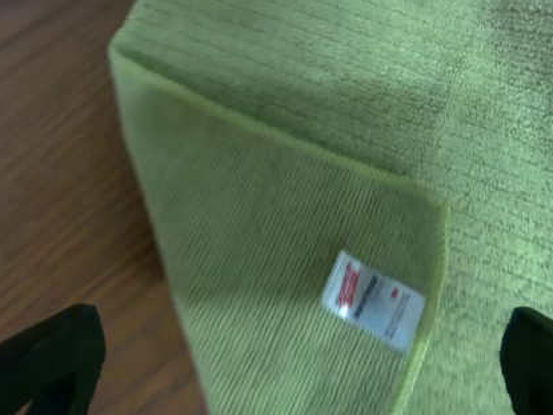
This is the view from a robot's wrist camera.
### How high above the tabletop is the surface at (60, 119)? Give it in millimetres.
0 mm

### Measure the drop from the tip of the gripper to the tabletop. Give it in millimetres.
78 mm

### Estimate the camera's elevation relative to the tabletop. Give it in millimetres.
177 mm

